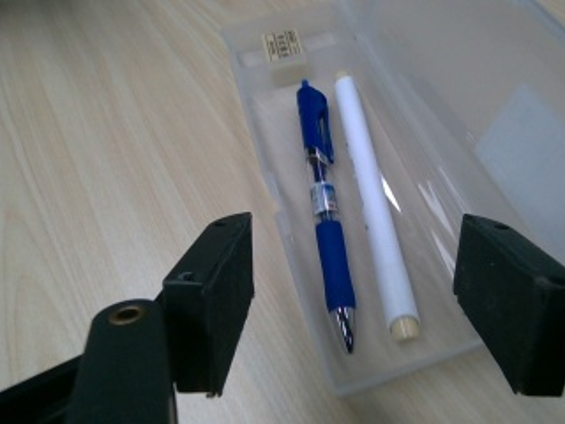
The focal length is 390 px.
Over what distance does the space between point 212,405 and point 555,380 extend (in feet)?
0.388

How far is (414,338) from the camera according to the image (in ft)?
0.482

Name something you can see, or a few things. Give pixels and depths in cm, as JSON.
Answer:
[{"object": "small eraser", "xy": [281, 46], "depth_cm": 22.7}, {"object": "white pen", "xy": [371, 204], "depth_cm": 16.6}, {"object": "blue pen", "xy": [323, 195], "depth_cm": 17.2}]

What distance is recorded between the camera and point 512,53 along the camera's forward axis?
0.117 m

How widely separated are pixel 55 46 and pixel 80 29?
2.2cm

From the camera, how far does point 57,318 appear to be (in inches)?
6.84

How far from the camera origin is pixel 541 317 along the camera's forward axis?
0.209 ft

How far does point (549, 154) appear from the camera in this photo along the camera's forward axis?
11.0 centimetres

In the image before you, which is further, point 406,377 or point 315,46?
point 315,46

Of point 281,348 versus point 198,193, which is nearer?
point 281,348

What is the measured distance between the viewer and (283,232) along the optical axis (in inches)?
7.04

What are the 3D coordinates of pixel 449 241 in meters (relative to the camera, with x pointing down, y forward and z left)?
(0.013, 0.165, -0.075)

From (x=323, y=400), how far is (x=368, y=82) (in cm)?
17.1

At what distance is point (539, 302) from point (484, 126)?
0.300 feet

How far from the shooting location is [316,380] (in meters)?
0.145

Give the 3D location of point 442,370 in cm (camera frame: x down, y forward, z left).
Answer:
(6.0, 14.0, -6.1)

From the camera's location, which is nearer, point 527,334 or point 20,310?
point 527,334

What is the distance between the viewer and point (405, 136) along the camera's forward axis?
0.649 feet
